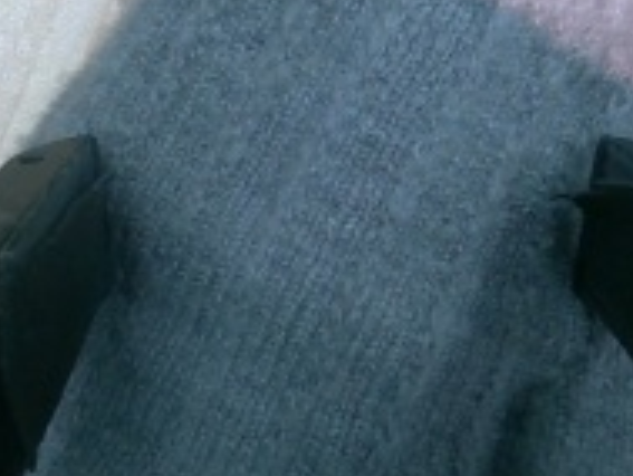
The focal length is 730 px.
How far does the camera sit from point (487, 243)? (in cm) approx. 10cm
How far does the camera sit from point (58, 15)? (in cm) approx. 12cm
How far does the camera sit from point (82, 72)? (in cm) approx. 12cm
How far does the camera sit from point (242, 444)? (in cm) approx. 10cm
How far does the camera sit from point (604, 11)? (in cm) approx. 11cm
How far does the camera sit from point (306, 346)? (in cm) approx. 10cm
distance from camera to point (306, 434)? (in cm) approx. 10cm
